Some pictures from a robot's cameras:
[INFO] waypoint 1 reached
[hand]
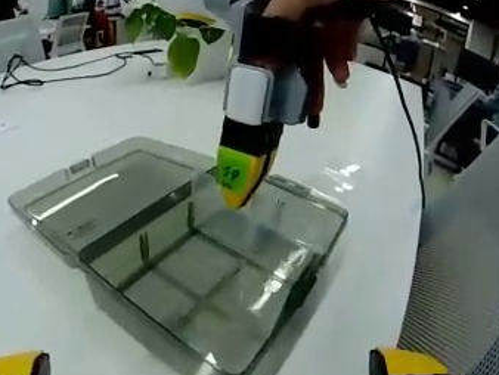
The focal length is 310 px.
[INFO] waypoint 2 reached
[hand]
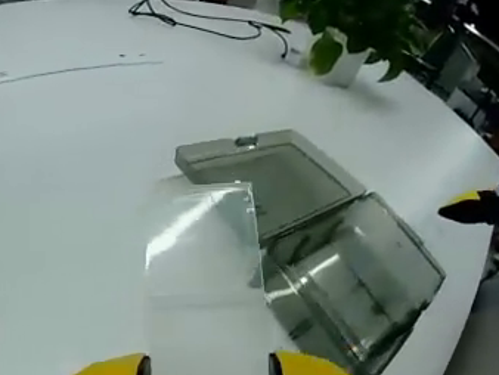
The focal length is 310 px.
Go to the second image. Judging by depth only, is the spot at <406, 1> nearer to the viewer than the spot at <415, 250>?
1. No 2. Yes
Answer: 1
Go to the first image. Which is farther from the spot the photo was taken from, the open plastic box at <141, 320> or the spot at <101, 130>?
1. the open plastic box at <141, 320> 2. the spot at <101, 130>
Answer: 2
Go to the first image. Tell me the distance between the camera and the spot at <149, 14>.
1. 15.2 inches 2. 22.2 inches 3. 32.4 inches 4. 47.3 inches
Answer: 2
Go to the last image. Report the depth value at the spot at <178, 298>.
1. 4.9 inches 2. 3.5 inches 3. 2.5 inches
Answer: 1
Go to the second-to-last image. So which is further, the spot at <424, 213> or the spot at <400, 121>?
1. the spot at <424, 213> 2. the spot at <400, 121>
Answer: 2
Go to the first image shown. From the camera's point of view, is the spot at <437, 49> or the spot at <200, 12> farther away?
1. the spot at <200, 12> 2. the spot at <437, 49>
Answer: 2
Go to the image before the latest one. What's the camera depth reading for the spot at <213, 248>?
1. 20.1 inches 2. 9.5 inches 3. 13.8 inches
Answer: 2
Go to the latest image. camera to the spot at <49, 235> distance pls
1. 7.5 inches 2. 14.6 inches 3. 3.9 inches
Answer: 1
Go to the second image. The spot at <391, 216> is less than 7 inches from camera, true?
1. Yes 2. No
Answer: 2
